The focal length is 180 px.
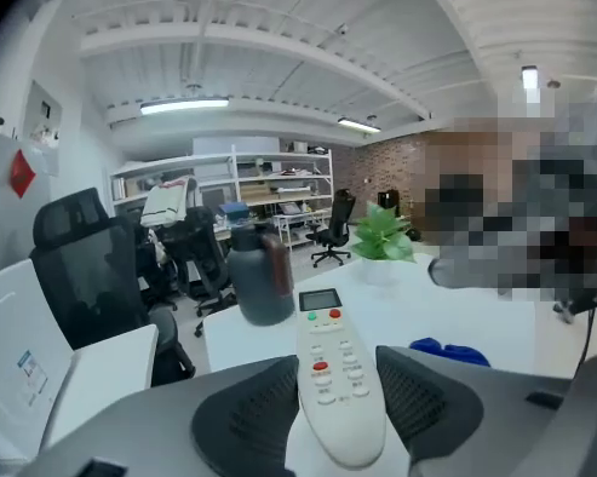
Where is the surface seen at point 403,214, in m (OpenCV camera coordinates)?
(2.622, -0.653, 4.129)

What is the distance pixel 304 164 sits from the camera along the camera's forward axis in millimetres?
4137

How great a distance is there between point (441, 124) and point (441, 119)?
0.384ft

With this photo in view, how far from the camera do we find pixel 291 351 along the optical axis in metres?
0.296

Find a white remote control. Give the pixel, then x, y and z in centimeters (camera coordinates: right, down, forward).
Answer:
[337, 380], at (1.6, 6.7, 7.0)

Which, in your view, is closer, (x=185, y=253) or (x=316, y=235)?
(x=185, y=253)

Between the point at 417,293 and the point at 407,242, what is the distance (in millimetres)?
164

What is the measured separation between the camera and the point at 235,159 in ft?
9.323

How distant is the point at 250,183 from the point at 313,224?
134.1 cm

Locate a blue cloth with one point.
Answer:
(453, 351)

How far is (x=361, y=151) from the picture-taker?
4856 millimetres

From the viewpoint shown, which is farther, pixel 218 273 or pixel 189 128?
pixel 189 128

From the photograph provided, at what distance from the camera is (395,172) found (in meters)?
4.147

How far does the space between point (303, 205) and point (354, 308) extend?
328.2cm

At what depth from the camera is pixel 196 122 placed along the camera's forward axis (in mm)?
2947

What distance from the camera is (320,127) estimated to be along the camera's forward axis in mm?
4043

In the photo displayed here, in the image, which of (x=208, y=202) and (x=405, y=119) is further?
(x=405, y=119)

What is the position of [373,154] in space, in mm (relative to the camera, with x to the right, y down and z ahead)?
(1969, -2369, 4566)

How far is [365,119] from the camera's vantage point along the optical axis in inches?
153.12
